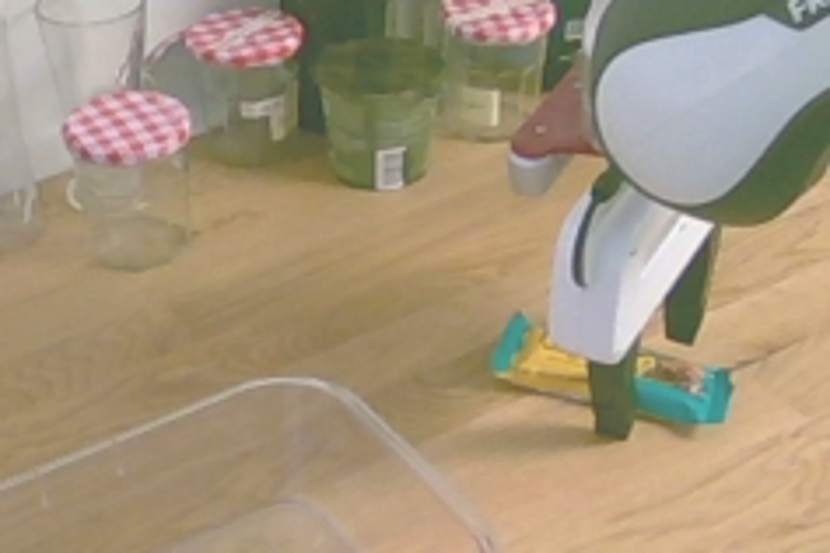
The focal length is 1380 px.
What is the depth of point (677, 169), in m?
0.49
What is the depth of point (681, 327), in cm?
79.0
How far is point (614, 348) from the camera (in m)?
0.64
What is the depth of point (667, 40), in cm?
47.4
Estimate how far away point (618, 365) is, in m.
0.70
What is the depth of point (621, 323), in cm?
63.2
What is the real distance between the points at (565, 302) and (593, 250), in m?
0.03
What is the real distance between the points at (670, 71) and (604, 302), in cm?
16.8
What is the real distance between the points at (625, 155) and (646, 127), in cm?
2.0
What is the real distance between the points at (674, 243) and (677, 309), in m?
0.13
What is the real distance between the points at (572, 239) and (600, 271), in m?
0.02
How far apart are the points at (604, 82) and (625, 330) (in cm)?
17.2
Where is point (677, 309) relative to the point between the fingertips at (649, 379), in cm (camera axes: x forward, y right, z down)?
1.0, 1.9, -3.9
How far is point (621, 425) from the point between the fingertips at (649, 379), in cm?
5.0
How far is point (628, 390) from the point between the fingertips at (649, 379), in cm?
7.1
